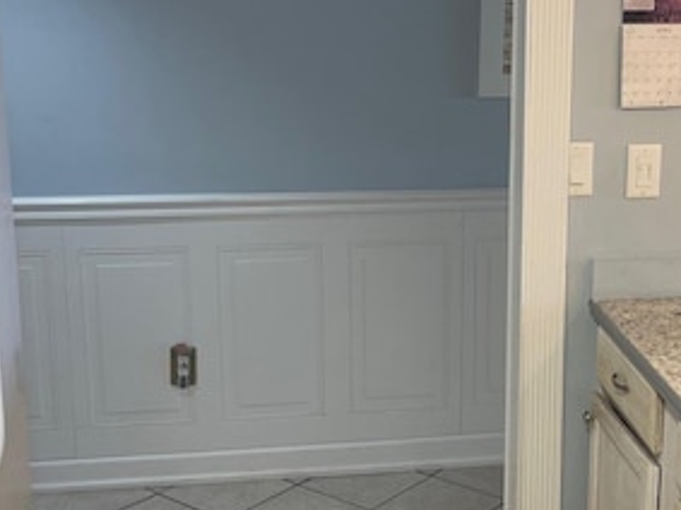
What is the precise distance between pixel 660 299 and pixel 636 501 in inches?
19.3

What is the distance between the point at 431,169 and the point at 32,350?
1415 mm

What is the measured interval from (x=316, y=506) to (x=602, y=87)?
1.81 meters

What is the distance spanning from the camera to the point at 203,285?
12.2 ft

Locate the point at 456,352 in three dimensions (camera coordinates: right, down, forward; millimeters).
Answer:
(399, 334, 3807)

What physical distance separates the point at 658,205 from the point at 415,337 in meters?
1.47

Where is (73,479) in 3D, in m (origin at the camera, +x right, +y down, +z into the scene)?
(-0.86, 0.73, 3.81)

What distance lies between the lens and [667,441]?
203 centimetres

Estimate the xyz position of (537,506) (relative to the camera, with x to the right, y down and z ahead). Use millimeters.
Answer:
(471, 599, 2632)

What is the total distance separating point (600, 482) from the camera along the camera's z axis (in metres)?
2.48

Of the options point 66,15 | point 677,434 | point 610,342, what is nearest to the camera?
point 677,434

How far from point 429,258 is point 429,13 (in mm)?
822

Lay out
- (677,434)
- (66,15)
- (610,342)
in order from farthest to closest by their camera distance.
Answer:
(66,15)
(610,342)
(677,434)

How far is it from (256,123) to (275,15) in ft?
1.18

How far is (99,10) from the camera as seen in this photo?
3.61m

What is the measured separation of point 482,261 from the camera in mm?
3741

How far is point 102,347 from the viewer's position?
3.73 m

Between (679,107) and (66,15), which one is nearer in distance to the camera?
(679,107)

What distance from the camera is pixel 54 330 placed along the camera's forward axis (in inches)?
146

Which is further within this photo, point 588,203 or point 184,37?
point 184,37

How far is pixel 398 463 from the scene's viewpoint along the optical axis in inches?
152

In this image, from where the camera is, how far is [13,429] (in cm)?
229

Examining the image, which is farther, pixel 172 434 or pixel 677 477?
pixel 172 434
